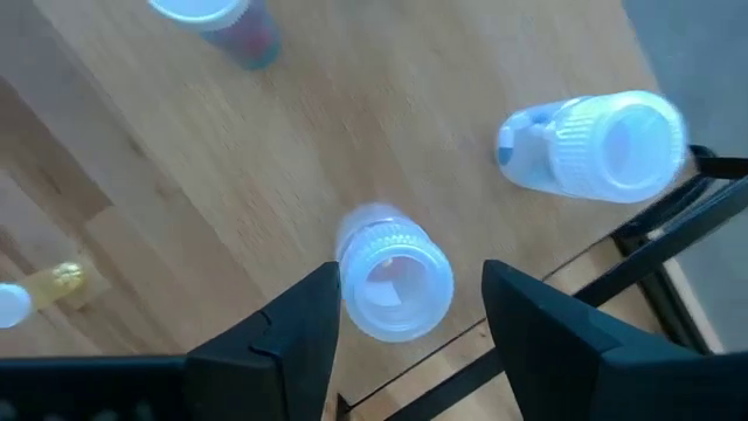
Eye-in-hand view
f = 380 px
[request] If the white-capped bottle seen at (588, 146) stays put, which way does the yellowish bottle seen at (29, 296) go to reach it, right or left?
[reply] Right
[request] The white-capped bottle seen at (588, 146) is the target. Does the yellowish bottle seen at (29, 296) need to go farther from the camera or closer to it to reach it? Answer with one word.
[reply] Closer
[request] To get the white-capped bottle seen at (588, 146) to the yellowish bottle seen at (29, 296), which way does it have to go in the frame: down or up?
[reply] Down
